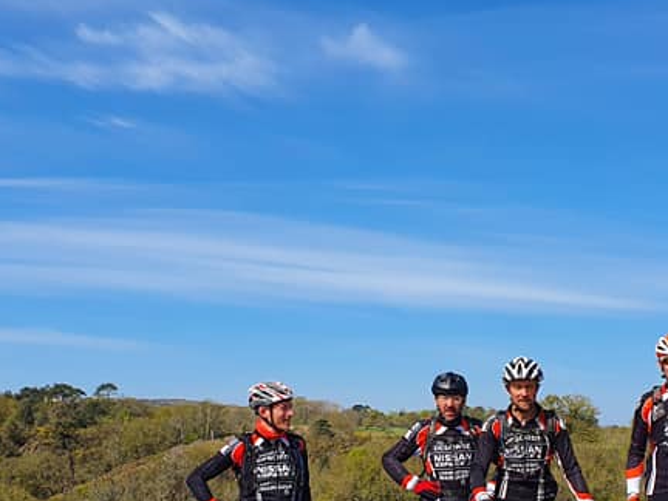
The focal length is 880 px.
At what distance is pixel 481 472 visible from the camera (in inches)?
259

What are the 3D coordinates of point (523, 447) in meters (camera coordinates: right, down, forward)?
(1.47, 1.54, 6.61)

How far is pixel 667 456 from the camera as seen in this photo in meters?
6.28

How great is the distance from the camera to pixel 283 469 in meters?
7.08

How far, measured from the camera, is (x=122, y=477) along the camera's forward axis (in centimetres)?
7533

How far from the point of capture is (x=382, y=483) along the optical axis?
173ft

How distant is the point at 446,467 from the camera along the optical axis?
7272 mm

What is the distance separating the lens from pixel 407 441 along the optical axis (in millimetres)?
7576

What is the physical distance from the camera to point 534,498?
6.60 m

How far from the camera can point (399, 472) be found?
707 centimetres

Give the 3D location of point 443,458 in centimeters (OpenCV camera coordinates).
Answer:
(93, 179, 730)
